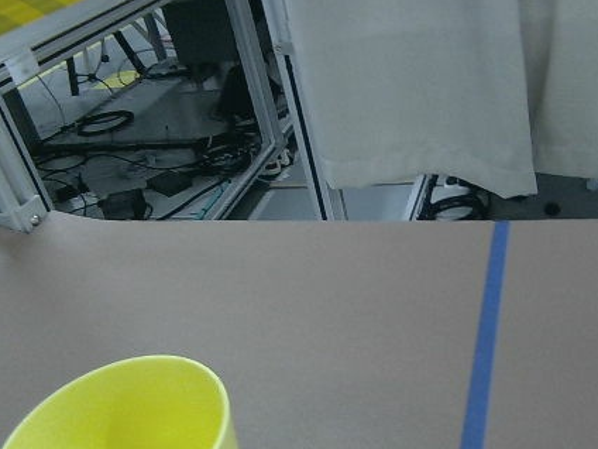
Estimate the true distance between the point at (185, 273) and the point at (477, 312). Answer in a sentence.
Taking depth into account, the point at (185, 273) and the point at (477, 312) are 22.7 centimetres apart.

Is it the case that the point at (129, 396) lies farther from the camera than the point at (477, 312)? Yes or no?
No.

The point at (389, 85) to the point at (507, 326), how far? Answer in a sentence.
In the real scene, the point at (389, 85) and the point at (507, 326) are separated by 43.5 centimetres, point to point.

